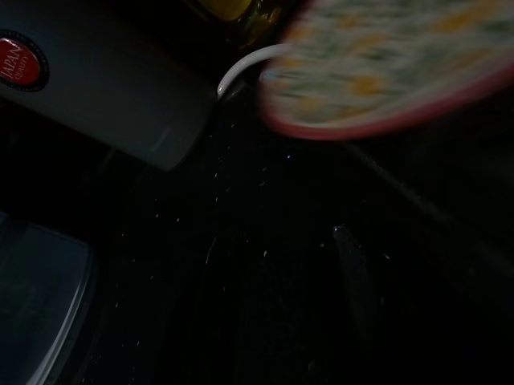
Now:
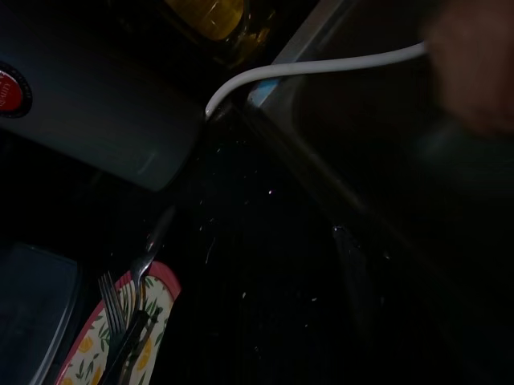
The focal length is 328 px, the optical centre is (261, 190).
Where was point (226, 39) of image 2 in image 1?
[238, 19]
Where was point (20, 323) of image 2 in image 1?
[34, 301]
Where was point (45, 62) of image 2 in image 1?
[62, 36]
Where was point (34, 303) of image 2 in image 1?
[47, 282]
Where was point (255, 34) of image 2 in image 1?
[267, 14]
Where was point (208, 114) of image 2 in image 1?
[220, 93]
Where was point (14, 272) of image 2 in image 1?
[27, 252]
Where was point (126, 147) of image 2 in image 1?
[140, 124]
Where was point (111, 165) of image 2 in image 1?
[124, 143]
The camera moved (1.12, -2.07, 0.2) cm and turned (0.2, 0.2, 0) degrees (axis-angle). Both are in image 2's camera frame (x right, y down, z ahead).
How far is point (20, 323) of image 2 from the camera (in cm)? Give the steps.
In image 1: (34, 301)
Lens distortion: small
Corrected for the turn = (34, 301) rotated by (-0.2, -0.2, 0) degrees = (32, 303)
Shift in y = 303 - 323 = -20 px
Pixels from centre = 303 - 190 = 113 px
Depth = (focal length * move down - pixels from centre * move ahead) / shift = (328 * (-2.07) - 113 * 0.2) / (-20) = (-678.96 - 22.6) / (-20) = -701.56 / (-20) = 35.1 cm
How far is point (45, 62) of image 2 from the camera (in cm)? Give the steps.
In image 1: (62, 36)
Lens distortion: small
Corrected for the turn = (62, 36) rotated by (-0.2, -0.2, 0) degrees = (61, 37)
Shift in y = 37 - 62 = -25 px
Pixels from centre = 37 - 190 = -153 px
Depth = (focal length * move down - pixels from centre * move ahead) / shift = (328 * (-2.07) - (-153) * 0.2) / (-25) = (-678.96 - (-30.6)) / (-25) = -648.36 / (-25) = 25.9 cm
